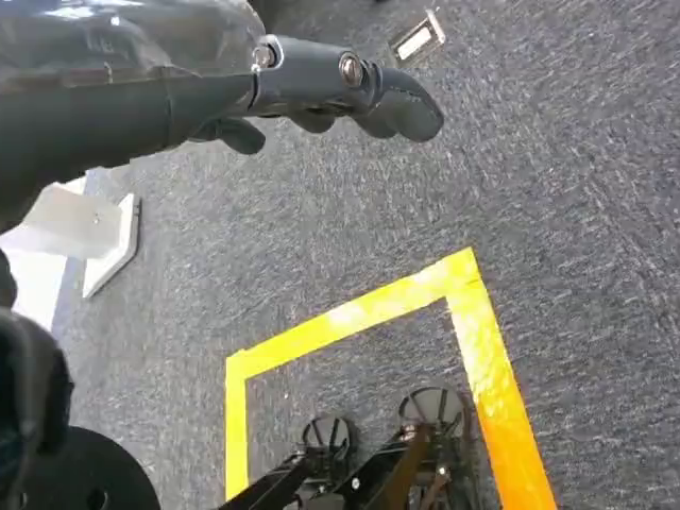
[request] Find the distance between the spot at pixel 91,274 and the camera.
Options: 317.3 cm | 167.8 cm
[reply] 167.8 cm
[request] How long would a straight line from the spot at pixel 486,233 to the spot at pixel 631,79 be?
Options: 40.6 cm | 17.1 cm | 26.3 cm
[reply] 26.3 cm
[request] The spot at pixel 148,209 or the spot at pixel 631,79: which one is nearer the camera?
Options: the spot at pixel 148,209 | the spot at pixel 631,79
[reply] the spot at pixel 631,79
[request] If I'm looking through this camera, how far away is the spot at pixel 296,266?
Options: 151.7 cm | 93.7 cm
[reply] 93.7 cm
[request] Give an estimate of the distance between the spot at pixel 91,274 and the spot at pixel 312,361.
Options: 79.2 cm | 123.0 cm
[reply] 123.0 cm
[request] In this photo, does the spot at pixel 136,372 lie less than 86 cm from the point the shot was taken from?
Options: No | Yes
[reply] No
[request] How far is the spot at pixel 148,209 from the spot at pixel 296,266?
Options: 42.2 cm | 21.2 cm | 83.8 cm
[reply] 83.8 cm
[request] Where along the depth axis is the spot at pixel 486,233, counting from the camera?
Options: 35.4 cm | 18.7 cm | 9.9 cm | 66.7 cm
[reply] 66.7 cm
